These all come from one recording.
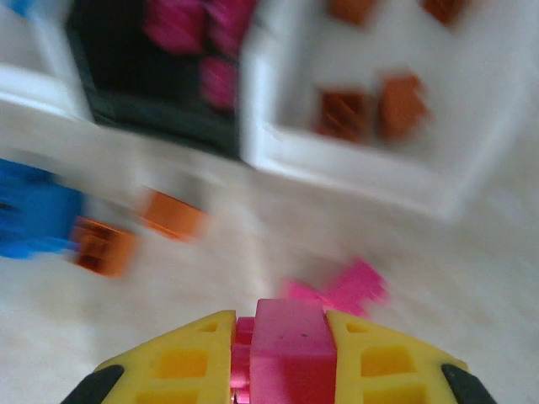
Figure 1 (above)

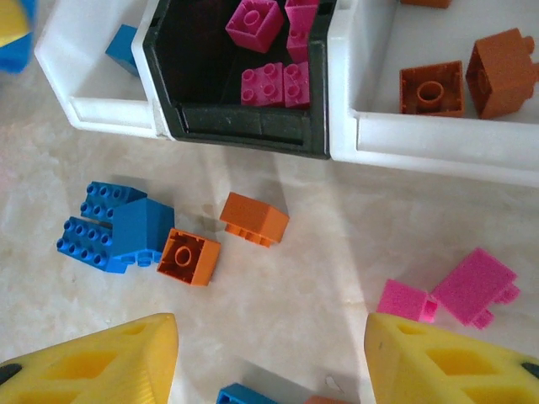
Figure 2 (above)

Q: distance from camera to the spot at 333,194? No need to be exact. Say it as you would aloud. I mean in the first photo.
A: twenty-two centimetres
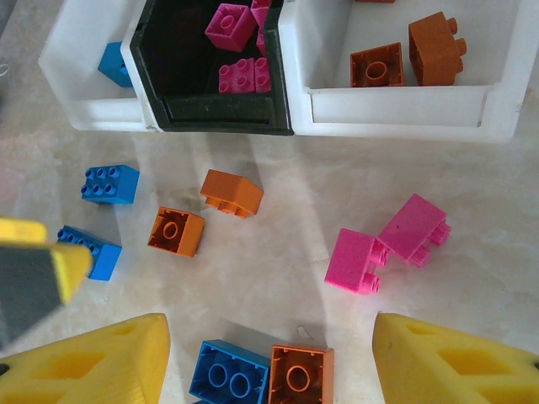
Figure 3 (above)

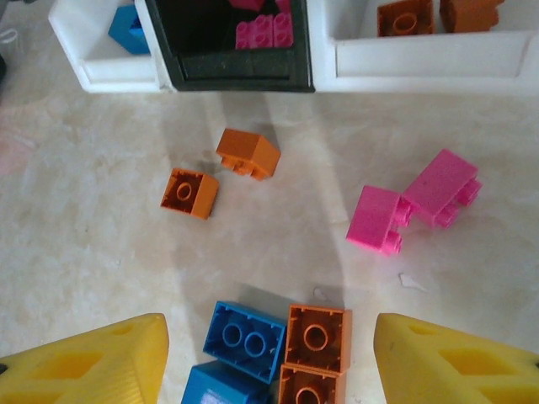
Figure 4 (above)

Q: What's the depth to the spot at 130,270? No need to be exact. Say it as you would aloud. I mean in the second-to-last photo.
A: twenty-eight centimetres
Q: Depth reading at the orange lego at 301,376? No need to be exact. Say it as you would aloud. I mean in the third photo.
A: eighteen centimetres
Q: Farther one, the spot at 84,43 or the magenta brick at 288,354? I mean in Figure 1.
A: the spot at 84,43
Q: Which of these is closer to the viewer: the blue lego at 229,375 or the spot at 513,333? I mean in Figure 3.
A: the spot at 513,333
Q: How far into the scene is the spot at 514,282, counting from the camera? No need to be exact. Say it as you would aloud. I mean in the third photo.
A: seventeen centimetres
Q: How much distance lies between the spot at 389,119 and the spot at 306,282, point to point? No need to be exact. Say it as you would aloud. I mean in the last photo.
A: twelve centimetres
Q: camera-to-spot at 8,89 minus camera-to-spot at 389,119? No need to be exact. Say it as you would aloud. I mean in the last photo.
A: twenty-four centimetres
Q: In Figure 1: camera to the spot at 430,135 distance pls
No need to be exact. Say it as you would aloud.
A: twenty-two centimetres
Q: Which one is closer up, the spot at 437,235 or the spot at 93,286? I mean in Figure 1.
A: the spot at 437,235
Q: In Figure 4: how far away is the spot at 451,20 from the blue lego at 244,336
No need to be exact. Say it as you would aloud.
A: twenty-two centimetres
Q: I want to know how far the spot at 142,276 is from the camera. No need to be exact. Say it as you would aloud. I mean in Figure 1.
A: twenty-three centimetres
